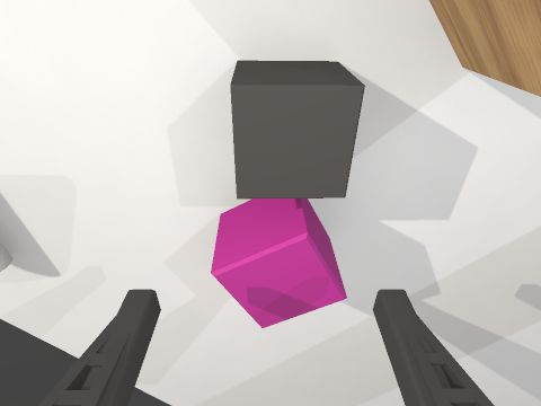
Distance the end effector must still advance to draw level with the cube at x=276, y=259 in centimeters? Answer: 2.0
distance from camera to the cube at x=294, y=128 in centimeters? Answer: 9.0
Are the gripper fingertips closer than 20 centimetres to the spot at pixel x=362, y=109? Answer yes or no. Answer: Yes.
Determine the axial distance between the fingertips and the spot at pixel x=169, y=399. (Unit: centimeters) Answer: 6.2
